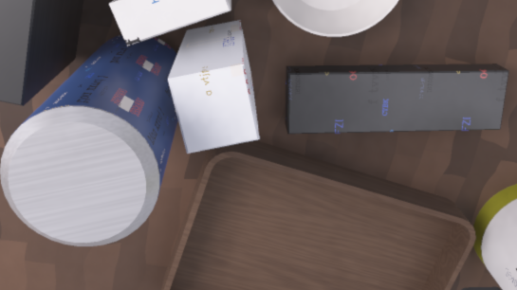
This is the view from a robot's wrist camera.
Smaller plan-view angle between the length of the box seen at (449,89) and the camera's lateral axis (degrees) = 0
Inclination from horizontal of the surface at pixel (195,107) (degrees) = 0
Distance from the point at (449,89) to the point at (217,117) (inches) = 6.0
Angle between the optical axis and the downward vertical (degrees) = 22
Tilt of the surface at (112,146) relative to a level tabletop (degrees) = 0
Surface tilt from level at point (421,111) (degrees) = 0
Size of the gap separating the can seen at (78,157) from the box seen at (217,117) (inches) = 0.2
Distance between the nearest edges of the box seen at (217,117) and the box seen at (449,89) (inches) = 0.8
